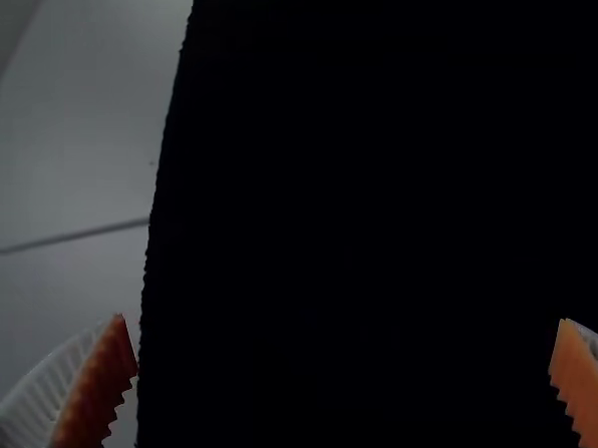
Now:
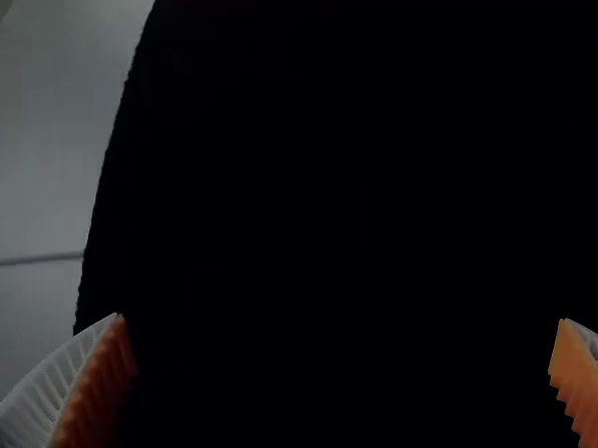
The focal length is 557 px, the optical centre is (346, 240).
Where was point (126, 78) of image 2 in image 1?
[181, 47]
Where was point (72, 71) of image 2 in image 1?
[122, 44]
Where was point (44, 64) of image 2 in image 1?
[90, 41]
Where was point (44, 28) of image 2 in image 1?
[86, 8]
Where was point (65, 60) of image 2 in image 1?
[113, 35]
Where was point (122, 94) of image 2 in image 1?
[179, 59]
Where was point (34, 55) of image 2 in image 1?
[78, 35]
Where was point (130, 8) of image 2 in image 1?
out of view
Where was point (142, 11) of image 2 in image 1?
out of view
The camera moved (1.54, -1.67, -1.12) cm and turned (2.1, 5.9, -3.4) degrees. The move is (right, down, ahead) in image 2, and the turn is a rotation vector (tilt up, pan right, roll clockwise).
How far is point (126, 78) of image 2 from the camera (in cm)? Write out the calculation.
In image 1: (181, 47)
Lens distortion: too large to triangulate
Estimated depth ≈ 36.4 cm
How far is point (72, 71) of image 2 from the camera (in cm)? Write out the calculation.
In image 1: (122, 44)
Lens distortion: too large to triangulate
Estimated depth ≈ 39.1 cm
